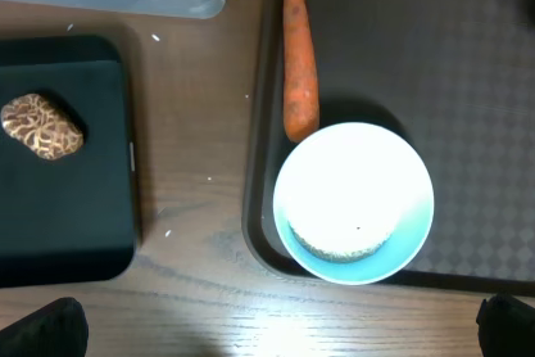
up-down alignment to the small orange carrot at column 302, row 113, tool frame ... Down by 3.2 centimeters.
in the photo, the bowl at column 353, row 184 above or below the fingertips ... Above.
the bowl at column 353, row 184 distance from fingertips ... 25.3 centimeters.
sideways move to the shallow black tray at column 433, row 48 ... Right by 12.9 centimeters.
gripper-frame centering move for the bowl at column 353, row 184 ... Right by 5.7 centimeters, down by 8.7 centimeters.
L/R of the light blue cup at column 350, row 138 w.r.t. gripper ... Right.
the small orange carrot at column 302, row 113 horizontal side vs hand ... Right.
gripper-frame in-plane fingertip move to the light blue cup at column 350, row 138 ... Right by 5.1 centimeters, down by 4.5 centimeters.
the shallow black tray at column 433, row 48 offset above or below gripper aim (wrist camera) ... Up by 1.0 centimeters.
